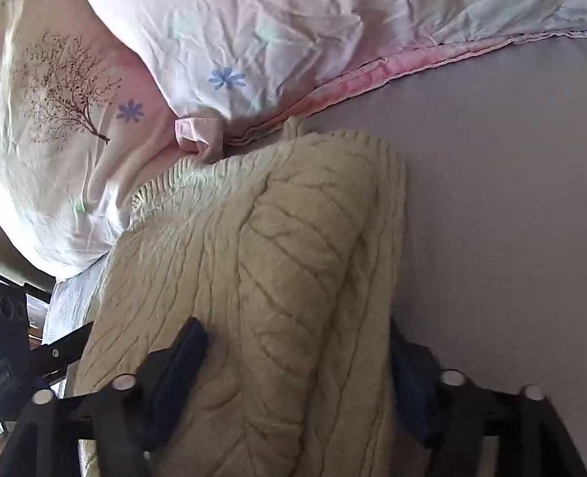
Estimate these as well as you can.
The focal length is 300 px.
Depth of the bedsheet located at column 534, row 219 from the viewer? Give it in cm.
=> Around 10.9 cm.
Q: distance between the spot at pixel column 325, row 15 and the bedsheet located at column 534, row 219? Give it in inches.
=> Close to 6.2 in.
